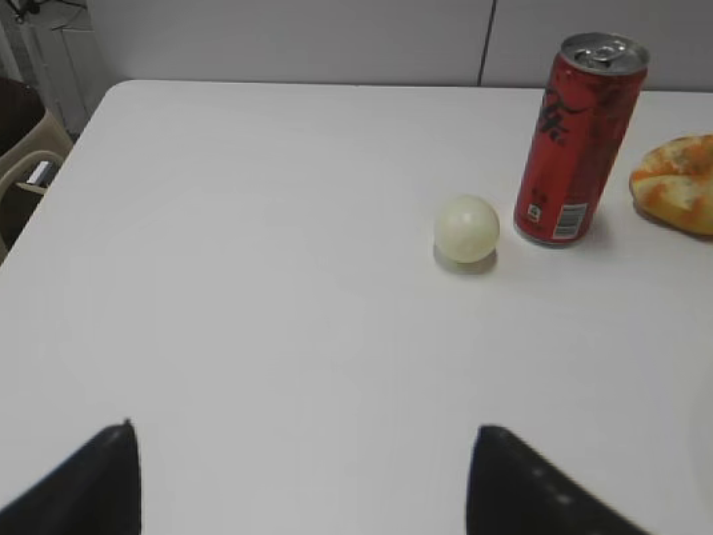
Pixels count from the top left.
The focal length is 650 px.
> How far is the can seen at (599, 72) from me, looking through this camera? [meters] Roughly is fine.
0.40 meters.
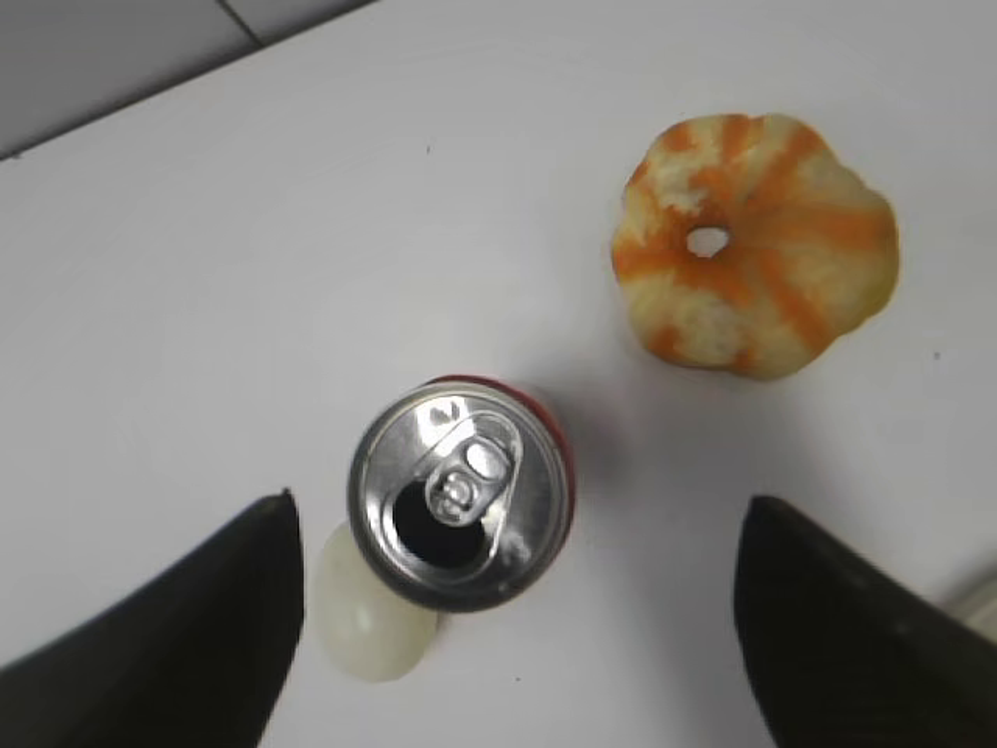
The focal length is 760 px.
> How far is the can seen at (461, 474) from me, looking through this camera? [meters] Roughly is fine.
0.19 meters.
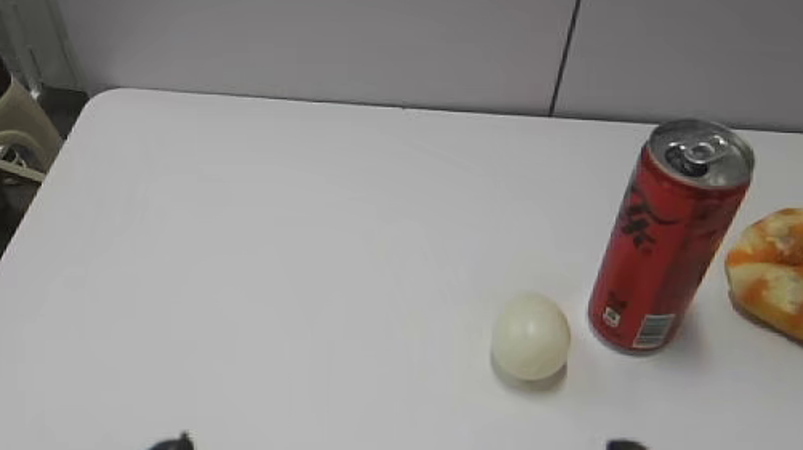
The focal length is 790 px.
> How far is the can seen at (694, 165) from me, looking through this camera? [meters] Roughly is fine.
0.40 meters.
